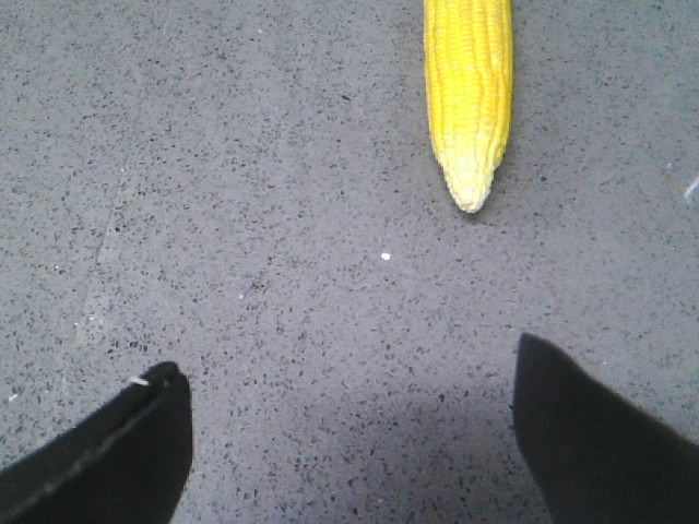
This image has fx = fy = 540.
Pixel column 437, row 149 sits 28.6 cm from the camera.
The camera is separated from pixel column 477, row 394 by 24.9 cm.
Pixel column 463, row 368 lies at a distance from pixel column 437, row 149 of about 11.4 cm.
